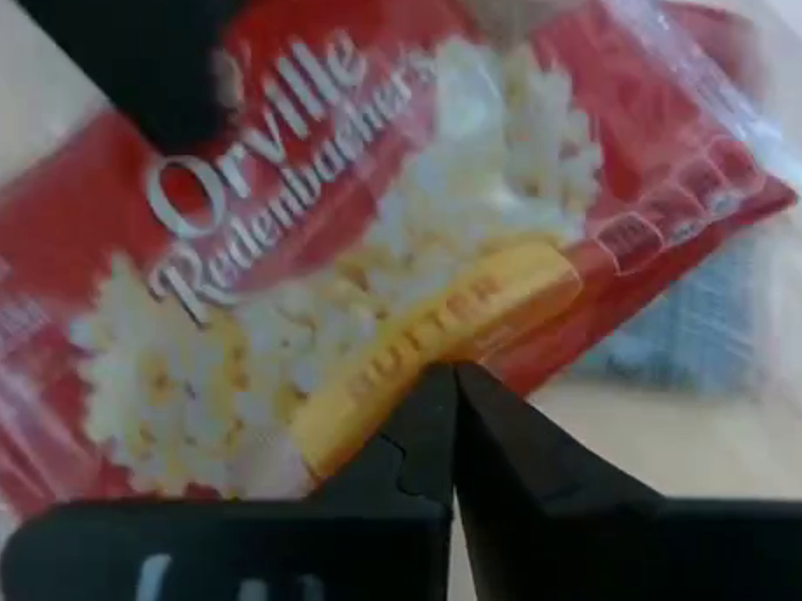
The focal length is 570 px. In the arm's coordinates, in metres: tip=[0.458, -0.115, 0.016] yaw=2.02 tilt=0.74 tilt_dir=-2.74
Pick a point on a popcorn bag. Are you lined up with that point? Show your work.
Popcorn bag: at (356, 270)
Where the gripper would land, going straight down: (440, 403)
Gap right in the picture ≈ -0.019 m
Gap up in the picture ≈ 0.019 m
Picture right, in the arm's axes = (cos(yaw), sin(yaw)) = (cos(2.02), sin(2.02)) = (-0.434, 0.901)
Picture up, in the arm's axes = (-sin(yaw), cos(yaw)) = (-0.901, -0.434)
Move = gap right · picture right + gap up · picture up = -0.019 · (-0.434, 0.901) + 0.019 · (-0.901, -0.434) = (-0.009, -0.025) m
New position = tip + move = (0.458, -0.115) + (-0.009, -0.025) = (0.449, -0.140) m
Length of the move = √((-0.009)² + (-0.025)²) = 0.027 m
Lined up (within 0.02 m)? 0.027 ≥ 0.02, so no
